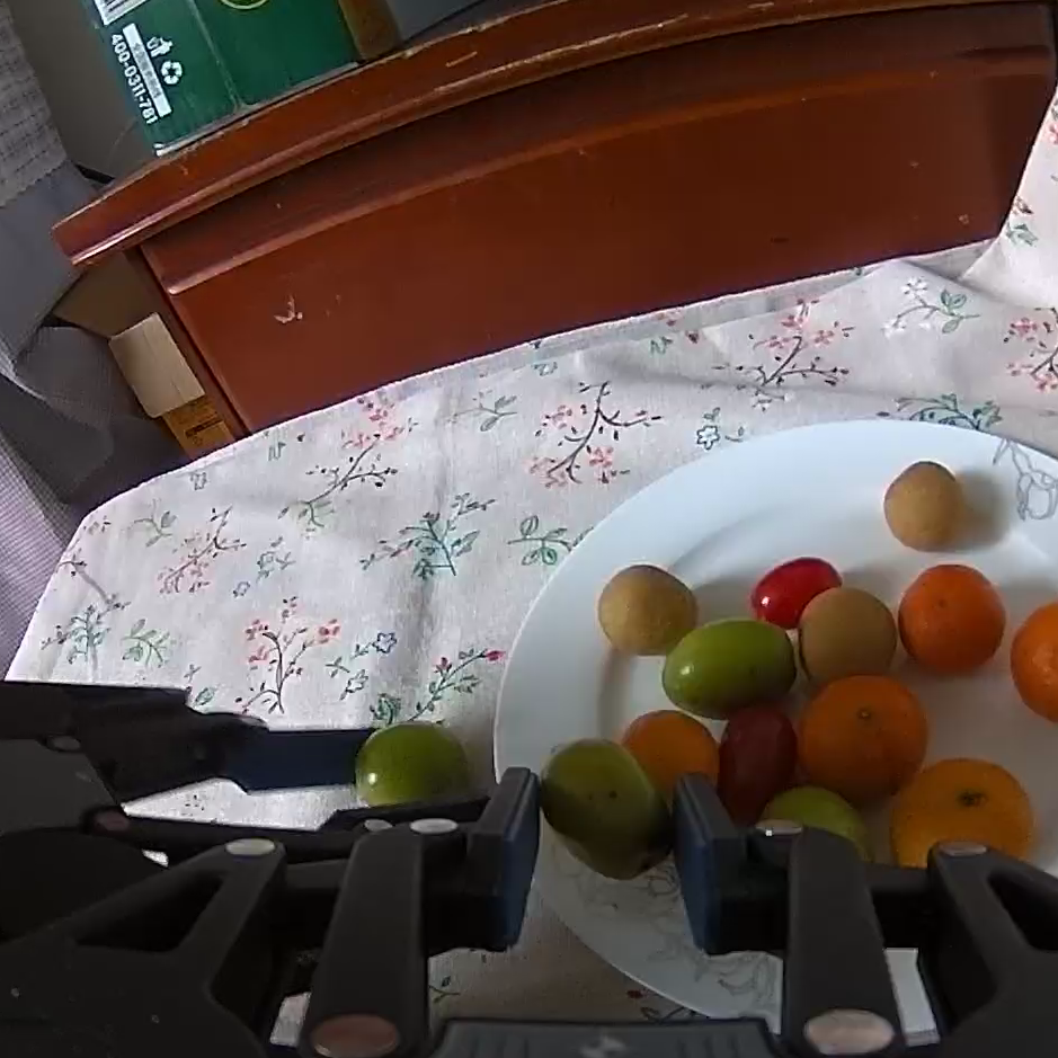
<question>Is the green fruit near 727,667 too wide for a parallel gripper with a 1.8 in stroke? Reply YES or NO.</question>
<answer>NO</answer>
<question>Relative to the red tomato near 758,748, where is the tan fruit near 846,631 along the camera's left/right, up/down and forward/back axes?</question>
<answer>right: 1.0 in, then up: 1.1 in, then forward: 0.4 in</answer>
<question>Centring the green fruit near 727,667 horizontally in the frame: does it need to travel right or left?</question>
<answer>left</answer>
